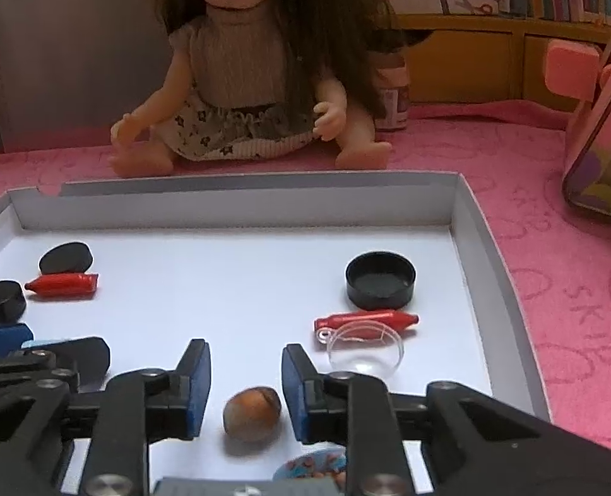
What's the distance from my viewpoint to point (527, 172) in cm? 31.9 cm.
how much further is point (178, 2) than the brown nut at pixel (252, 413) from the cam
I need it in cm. 16.6 cm.
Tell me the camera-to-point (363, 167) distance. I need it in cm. 32.3 cm.
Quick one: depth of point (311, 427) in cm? 9.9 cm.
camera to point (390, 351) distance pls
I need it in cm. 19.6 cm.
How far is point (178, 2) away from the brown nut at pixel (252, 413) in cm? 31.4 cm.
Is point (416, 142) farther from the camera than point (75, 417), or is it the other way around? Point (416, 142).
